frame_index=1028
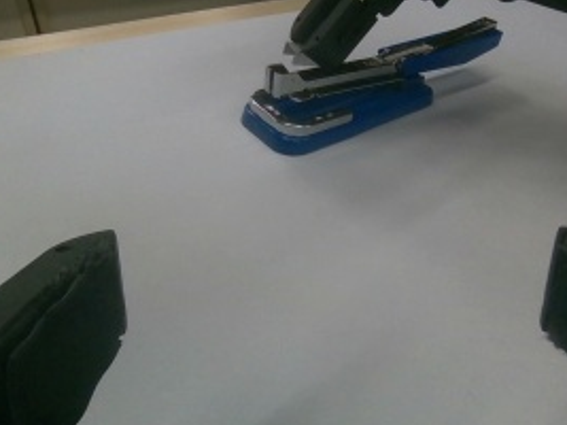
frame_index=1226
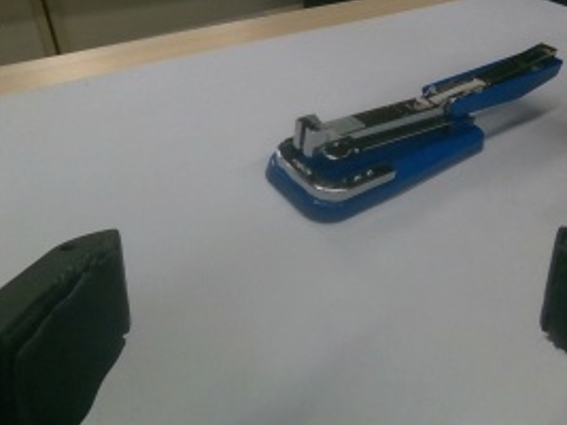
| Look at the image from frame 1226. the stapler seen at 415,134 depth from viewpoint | 25.3 cm. |
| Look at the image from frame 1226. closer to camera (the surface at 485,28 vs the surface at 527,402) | The surface at 527,402. |
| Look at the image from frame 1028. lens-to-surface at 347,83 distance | 28.5 cm. |
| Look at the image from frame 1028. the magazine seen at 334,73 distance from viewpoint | 28.1 cm. |
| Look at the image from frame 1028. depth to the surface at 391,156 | 27.1 cm. |
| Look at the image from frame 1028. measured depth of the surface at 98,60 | 34.5 cm. |
